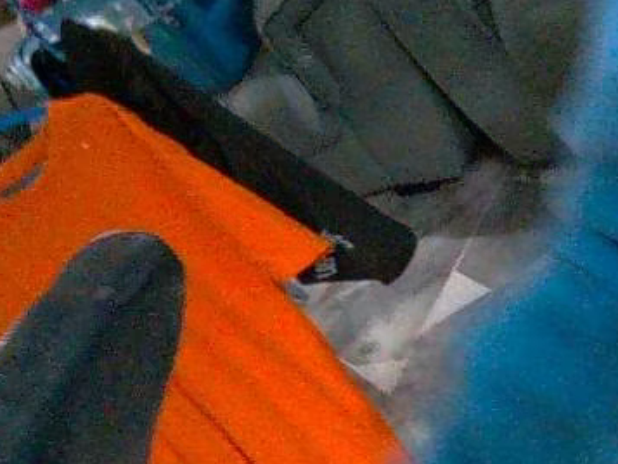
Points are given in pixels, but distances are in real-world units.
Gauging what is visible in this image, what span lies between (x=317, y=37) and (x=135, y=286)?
42.91 inches

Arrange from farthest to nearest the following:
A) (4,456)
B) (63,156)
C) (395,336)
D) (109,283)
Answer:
(395,336)
(63,156)
(109,283)
(4,456)

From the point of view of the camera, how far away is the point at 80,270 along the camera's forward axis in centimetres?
8.6

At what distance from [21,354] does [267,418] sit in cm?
83.6

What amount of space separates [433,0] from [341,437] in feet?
2.017

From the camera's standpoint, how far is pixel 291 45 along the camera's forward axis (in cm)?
114.9

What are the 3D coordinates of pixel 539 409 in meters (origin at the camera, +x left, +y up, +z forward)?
(-0.027, -0.021, 0.081)

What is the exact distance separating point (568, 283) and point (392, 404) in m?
1.021

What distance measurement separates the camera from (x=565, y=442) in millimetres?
81

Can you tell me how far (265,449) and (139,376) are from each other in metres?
0.842

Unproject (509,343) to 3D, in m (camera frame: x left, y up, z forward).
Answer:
(-0.025, -0.014, 0.085)

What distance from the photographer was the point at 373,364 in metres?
1.156

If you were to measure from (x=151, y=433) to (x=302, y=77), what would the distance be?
44.12 inches

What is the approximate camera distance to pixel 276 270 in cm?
85.0

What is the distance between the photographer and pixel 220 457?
88.2 cm

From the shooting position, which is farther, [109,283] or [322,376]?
[322,376]

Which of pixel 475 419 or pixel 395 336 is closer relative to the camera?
pixel 475 419

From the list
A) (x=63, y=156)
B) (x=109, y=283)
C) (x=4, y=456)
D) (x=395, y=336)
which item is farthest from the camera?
(x=395, y=336)

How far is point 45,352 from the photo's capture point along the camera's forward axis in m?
0.071

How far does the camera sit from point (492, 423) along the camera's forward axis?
3.10 inches

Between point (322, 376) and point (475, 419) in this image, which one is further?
point (322, 376)

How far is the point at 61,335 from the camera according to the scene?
7.3cm

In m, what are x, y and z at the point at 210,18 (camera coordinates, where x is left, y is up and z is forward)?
(0.163, 0.357, 1.192)
